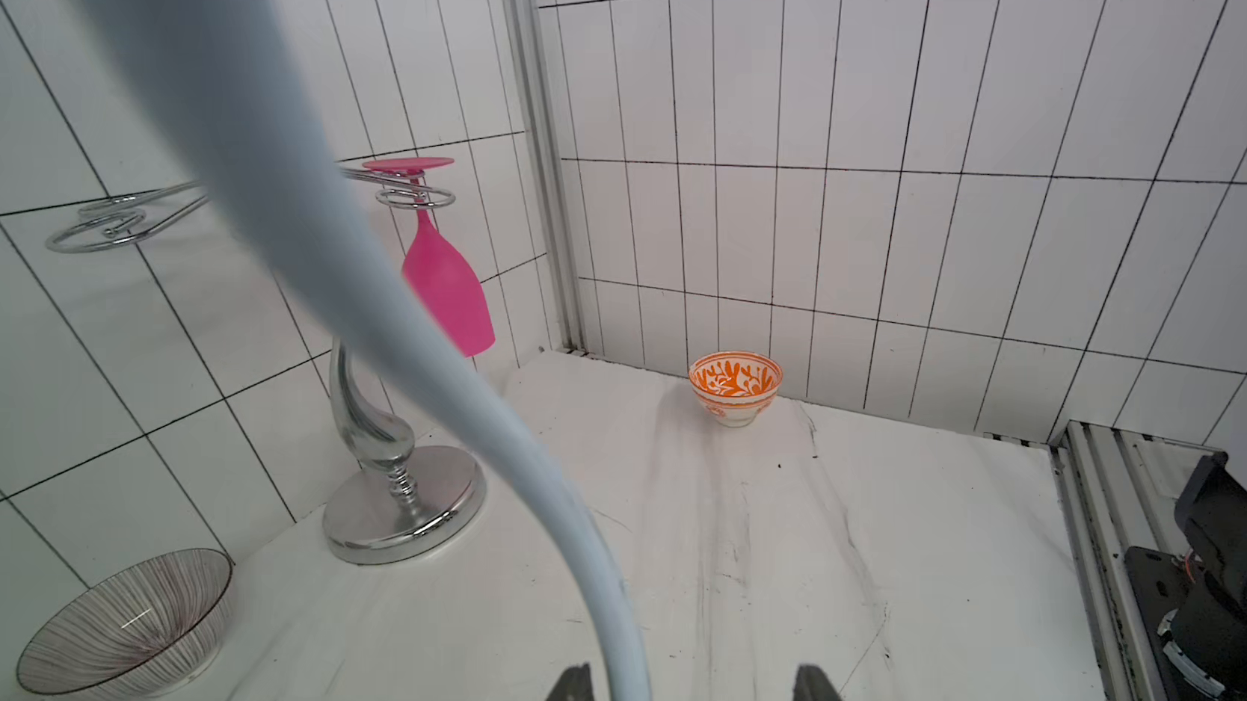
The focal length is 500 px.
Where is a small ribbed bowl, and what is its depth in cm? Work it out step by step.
Position in the image: (135, 637)
Edge pixels: (104, 580), (161, 693)
Size in the image = √((161 - 104)² + (693 - 580)²) = 127 px
Real size ≈ 9.4 cm
Distance from the camera = focal length × real size / size in the image = 500 × 9.4 / 127 = 37.0 cm
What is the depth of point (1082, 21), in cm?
45.2
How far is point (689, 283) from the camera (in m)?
0.754
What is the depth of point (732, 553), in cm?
50.4
